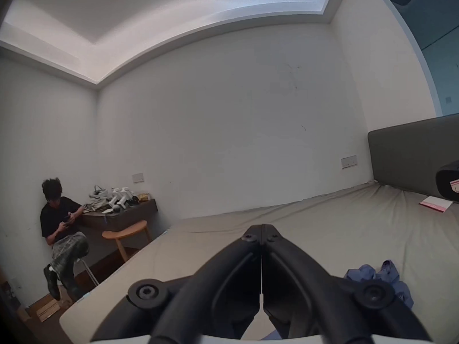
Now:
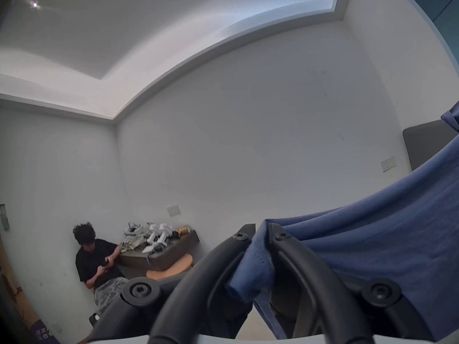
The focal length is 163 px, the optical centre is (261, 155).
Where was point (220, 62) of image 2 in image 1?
[206, 44]
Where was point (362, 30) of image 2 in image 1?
[345, 35]
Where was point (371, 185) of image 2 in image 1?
[328, 179]
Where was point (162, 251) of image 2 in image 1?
[120, 212]
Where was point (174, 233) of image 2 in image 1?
[134, 197]
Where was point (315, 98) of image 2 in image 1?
[285, 89]
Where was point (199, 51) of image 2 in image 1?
[189, 31]
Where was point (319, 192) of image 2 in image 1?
[275, 177]
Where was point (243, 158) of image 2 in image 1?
[208, 134]
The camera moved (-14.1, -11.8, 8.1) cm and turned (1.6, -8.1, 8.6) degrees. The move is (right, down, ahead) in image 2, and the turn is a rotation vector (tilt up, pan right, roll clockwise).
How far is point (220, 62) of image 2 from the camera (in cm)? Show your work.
Same point in image 1: (206, 44)
Lens distortion: too large to triangulate
Estimated depth ≈ 147.7 cm
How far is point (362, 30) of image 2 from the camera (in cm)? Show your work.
Same point in image 1: (345, 35)
Lens distortion: too large to triangulate
Estimated depth ≈ 110.1 cm
